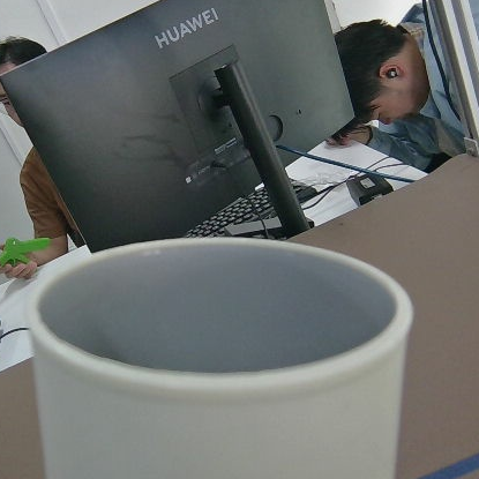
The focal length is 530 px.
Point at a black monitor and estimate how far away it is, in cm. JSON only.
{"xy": [137, 142], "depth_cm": 75.3}
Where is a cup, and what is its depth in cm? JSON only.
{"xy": [261, 356], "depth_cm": 15.3}
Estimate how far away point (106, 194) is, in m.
0.751
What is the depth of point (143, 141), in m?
0.757
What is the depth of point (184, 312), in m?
0.157
